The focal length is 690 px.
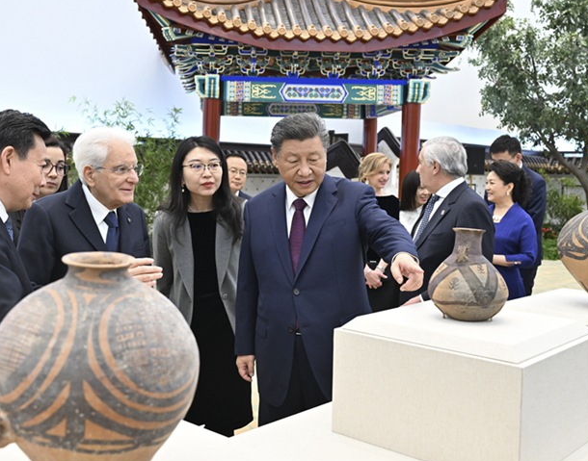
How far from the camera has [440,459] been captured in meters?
1.73

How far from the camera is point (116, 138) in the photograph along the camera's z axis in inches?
90.5

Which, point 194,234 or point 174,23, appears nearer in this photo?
point 194,234

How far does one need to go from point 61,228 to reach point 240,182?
195cm

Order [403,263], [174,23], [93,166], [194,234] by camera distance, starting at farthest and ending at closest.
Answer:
1. [174,23]
2. [194,234]
3. [93,166]
4. [403,263]

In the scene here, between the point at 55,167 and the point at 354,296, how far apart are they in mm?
1725

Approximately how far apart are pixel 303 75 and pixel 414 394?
17.6 ft

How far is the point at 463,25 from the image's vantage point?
250 inches

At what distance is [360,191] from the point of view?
2383 millimetres

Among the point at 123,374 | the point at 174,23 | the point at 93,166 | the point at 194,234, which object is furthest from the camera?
the point at 174,23

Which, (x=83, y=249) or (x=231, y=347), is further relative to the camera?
(x=231, y=347)

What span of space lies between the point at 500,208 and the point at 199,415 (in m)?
2.26

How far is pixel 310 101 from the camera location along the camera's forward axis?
21.8 ft

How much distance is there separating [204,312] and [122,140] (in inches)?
32.5

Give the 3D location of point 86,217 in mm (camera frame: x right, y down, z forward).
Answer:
(-695, -45, 2316)

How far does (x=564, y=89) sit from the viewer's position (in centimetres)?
1216

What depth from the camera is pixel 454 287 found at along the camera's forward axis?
188 centimetres

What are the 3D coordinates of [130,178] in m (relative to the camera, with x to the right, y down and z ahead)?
(-0.55, -0.17, 2.31)

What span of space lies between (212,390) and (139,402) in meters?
1.92

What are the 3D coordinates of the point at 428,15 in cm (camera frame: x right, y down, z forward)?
(123, -197, 632)

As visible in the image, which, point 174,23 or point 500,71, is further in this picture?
point 500,71

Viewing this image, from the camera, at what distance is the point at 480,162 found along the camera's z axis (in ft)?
40.7

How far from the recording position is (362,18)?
6947 millimetres
